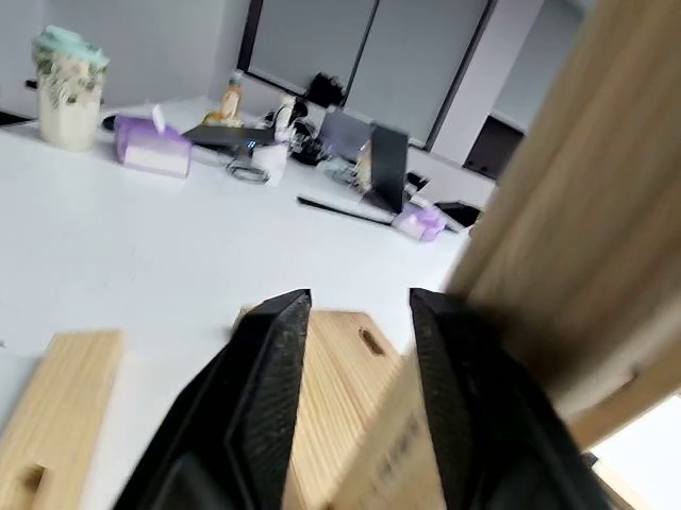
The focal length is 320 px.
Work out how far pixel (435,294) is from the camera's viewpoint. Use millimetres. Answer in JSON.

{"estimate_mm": 92}

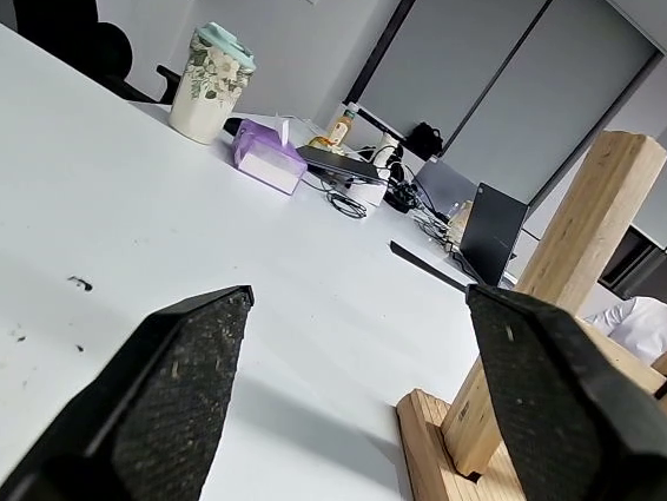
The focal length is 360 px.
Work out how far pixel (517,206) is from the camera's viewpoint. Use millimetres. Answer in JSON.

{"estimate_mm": 863}

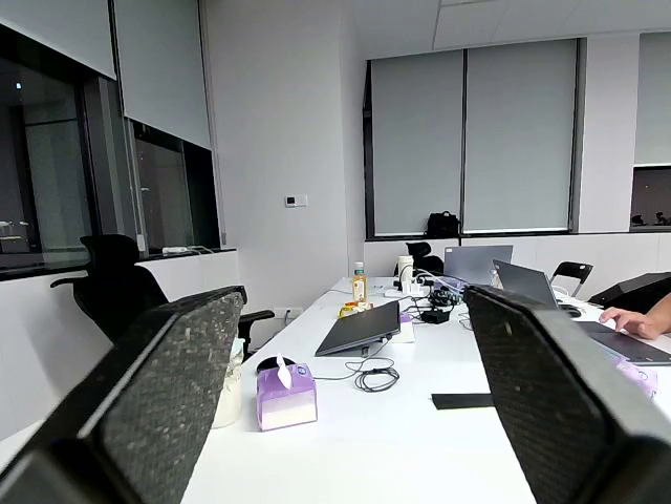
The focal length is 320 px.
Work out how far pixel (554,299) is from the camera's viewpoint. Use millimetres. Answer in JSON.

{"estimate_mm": 715}

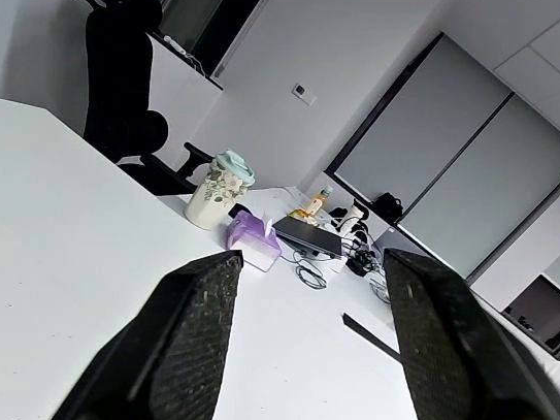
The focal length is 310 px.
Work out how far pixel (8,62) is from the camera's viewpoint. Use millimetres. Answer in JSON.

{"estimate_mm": 1117}

